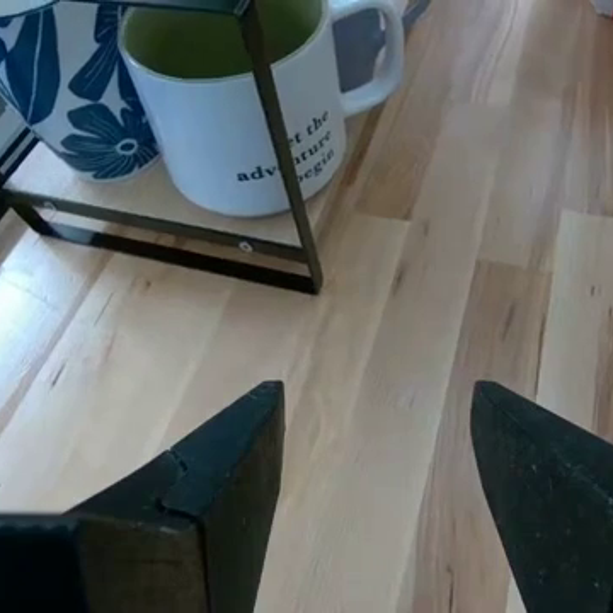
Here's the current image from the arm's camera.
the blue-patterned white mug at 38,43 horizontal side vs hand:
Left
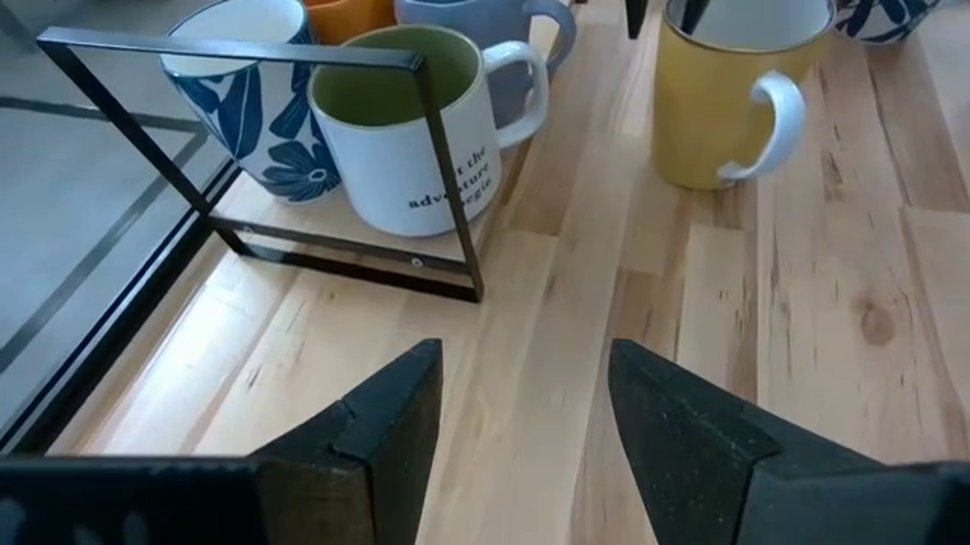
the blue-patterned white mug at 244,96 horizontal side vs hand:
Left
